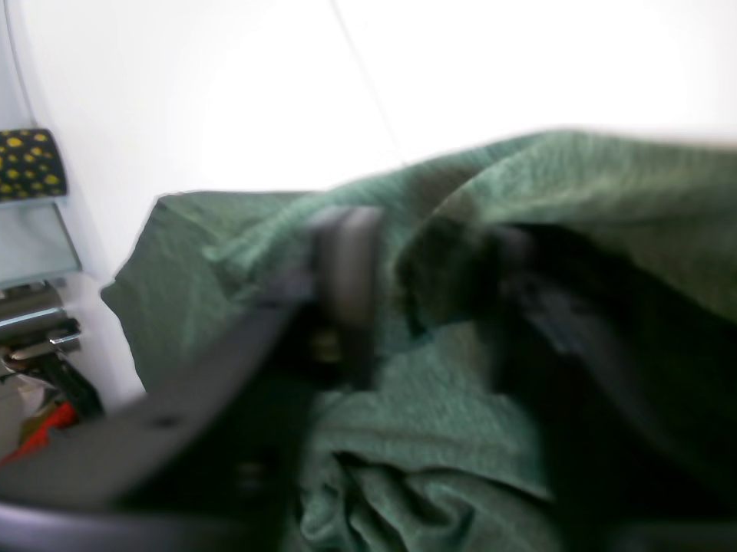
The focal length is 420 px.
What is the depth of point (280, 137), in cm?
19.6
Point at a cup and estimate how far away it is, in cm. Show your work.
Pixel: (9, 166)
Endpoints: (7, 130), (15, 200)
Size in pixels = √((15 − 7)² + (200 − 130)²) = 70 px
True size ≈ 8.3 cm
Depth = focal length × true size ÷ size in pixels = 420 × 8.3 ÷ 70 = 49.8 cm
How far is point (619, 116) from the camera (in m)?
0.103
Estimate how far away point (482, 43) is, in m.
0.124
